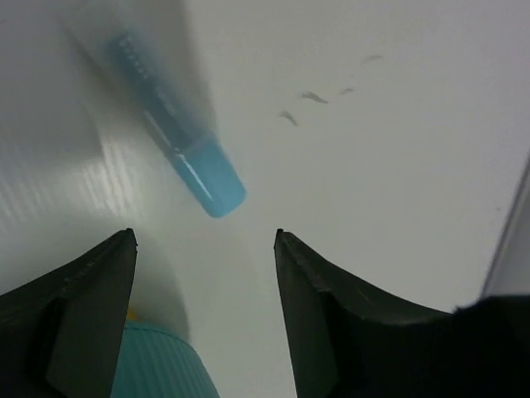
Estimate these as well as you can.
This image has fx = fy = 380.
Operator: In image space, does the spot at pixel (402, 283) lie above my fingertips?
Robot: No.
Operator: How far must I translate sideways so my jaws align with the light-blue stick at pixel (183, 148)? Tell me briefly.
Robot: 0.4 inches left, more or less.
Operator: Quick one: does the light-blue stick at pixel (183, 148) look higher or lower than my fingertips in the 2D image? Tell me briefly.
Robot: The light-blue stick at pixel (183, 148) is higher in the 2D image.
